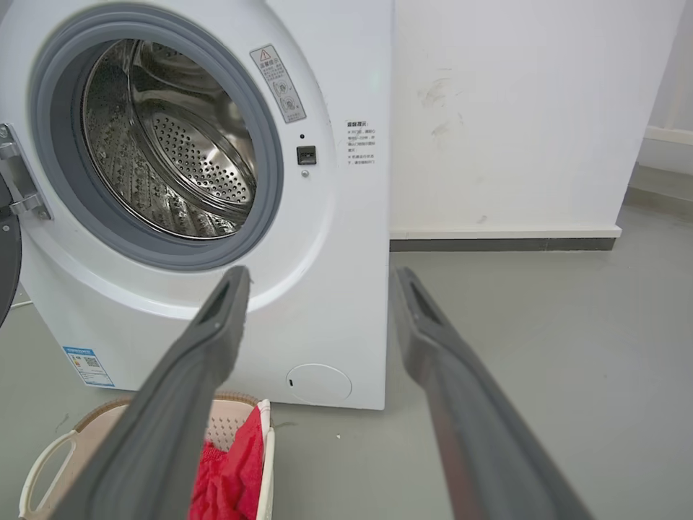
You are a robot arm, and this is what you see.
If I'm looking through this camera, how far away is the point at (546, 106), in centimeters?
Looks like 91.5 cm.
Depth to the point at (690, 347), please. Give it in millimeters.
781 mm, roughly.
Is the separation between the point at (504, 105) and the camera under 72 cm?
No
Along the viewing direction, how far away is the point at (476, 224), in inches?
About 42.7 in from the camera.
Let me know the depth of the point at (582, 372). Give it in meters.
The depth is 0.745 m.
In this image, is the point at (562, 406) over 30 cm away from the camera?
Yes
